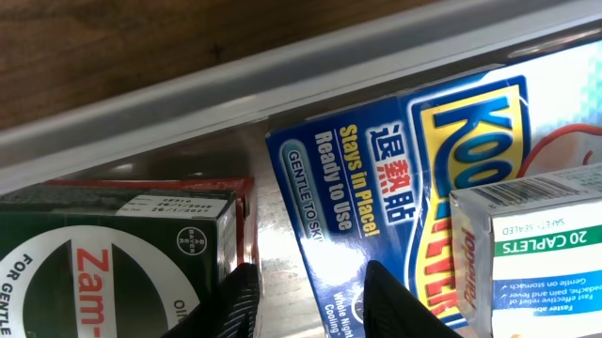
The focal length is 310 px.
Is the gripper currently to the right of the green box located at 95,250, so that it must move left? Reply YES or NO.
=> YES
